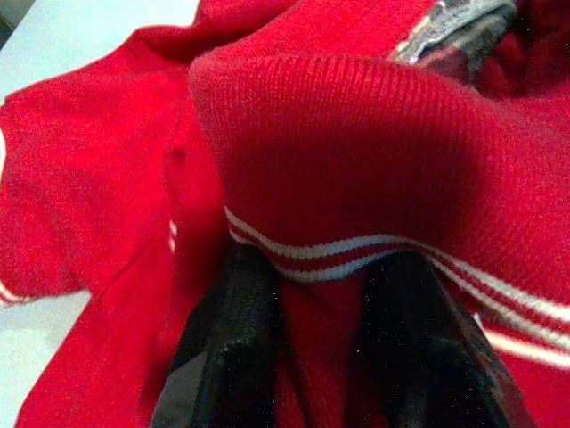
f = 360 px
Is the surface at <112, 28> or is the surface at <423, 156> the farther one from the camera?
Answer: surface at <112, 28>
How far away does the surface at <230, 269> sit from the point where this was shot, in inches? Roughly is fine. Leave out the unit.
Answer: 3
From the camera, how far is the surface at <513, 337>, in inches? Roughly is fine. Leave out the unit.
Answer: 3
What's the spatial distance between the surface at <112, 28> and the surface at <423, 156>, in inches? Roughly is fine. Leave out the unit.
Answer: 12
i need the depth for the surface at <435, 233>
(Unit: inches) Roughly is fine. Leave out the unit.
Answer: 3
